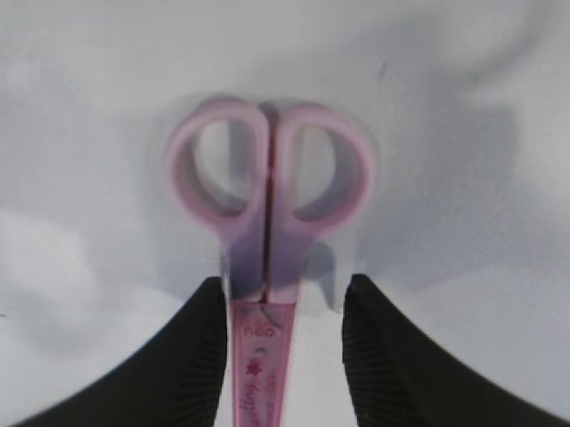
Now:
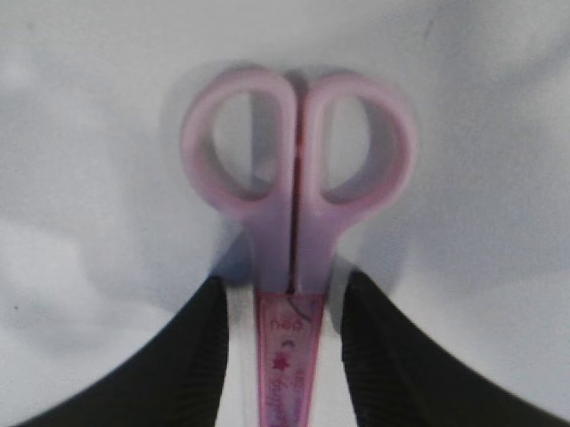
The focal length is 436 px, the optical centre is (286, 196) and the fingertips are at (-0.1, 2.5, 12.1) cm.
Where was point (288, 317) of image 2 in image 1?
[260, 325]
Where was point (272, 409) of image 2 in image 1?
[246, 413]
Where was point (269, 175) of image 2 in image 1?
[244, 194]
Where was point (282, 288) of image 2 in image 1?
[256, 297]
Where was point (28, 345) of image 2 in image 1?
[25, 341]
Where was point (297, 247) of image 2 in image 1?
[270, 260]
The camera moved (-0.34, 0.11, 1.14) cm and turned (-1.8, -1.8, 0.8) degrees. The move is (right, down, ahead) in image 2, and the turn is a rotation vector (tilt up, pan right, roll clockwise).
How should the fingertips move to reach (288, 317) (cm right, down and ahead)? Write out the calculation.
Same point in image 1: (260, 325)
Lens distortion: small
With the camera's turn undone = (260, 325) rotated by (1.8, 1.8, -0.8) degrees = (276, 310)
Disparity in x = 276 − 288 = -12 px
Pixels from centre = 276 − 286 = -10 px
Depth = (focal length × move right − pixels from centre × move ahead) ÷ disparity = (436 × (-0.34) − (-10) × 1.14) ÷ (-12) = (-148.24 − (-11.4)) ÷ (-12) = -136.84 ÷ (-12) = 11.4 cm
Right of the camera = (x − centre x) × depth ÷ focal length = (288 − 286) × 11.4 ÷ 436 = 0.1 cm
Down from the camera = (y − centre y) × depth ÷ focal length = (317 − 196) × 11.4 ÷ 436 = 3.2 cm
Offset = (right, down, depth) − fingertips = (0.1, 3.2, 11.4) − (-0.1, 2.5, 12.1) = (0.2, 0.7, -0.7) cm
Would closing now pinch that exact spot? yes
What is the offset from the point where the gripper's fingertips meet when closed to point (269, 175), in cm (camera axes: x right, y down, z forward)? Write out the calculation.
Same point in image 1: (244, 194)
Lens distortion: small
With the camera's turn undone = (244, 194) rotated by (1.8, 1.8, -0.8) degrees = (258, 181)
Disparity in x = 258 − 269 = -11 px
Pixels from centre = 258 − 286 = -28 px
Depth = (focal length × move right − pixels from centre × move ahead) ÷ disparity = (436 × (-0.34) − (-28) × 1.14) ÷ (-11) = (-148.24 − (-31.92)) ÷ (-11) = -116.32 ÷ (-11) = 10.6 cm
Right of the camera = (x − centre x) × depth ÷ focal length = (269 − 286) × 10.6 ÷ 436 = -0.4 cm
Down from the camera = (y − centre y) × depth ÷ focal length = (175 − 196) × 10.6 ÷ 436 = -0.5 cm
Offset = (right, down, depth) − fingertips = (-0.4, -0.5, 10.6) − (-0.1, 2.5, 12.1) = (-0.3, -3.0, -1.5) cm
Would closing now pinch that exact spot? no
